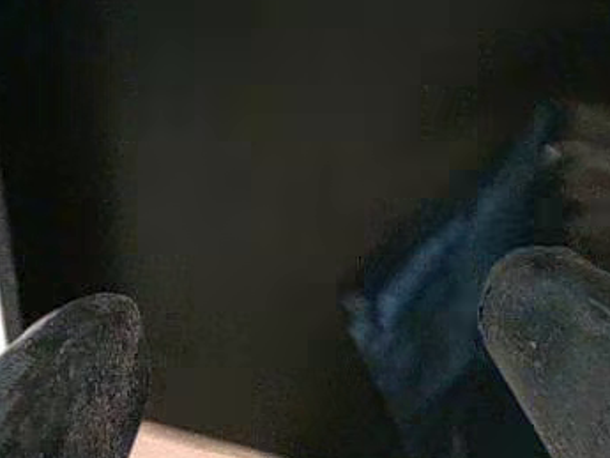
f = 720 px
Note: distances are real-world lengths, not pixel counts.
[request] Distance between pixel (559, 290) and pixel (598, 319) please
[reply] 0.4 in
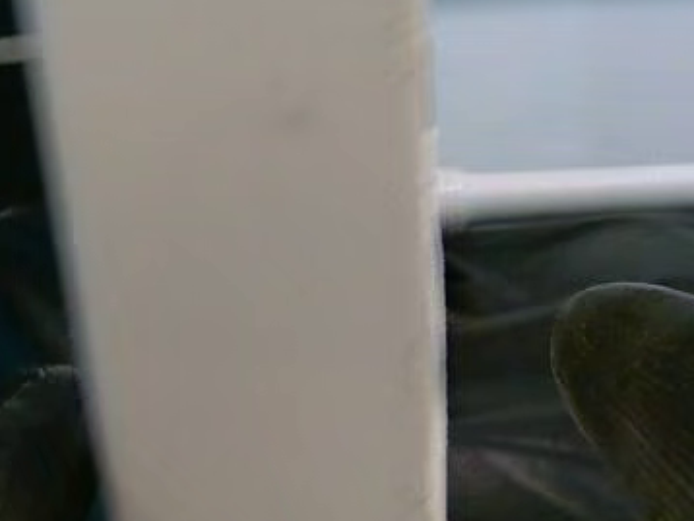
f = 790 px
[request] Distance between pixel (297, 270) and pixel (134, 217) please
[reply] 0.6 in
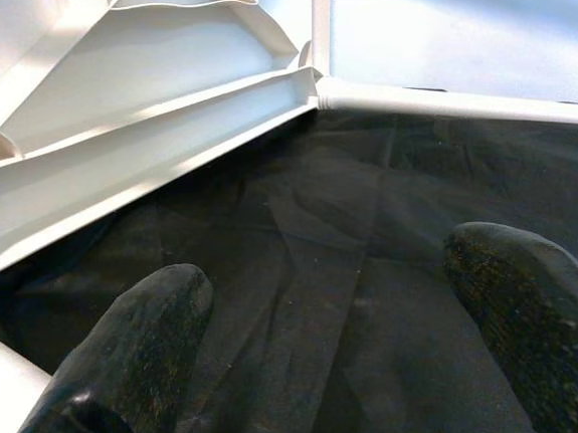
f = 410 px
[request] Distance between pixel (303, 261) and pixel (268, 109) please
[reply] 8.5 in
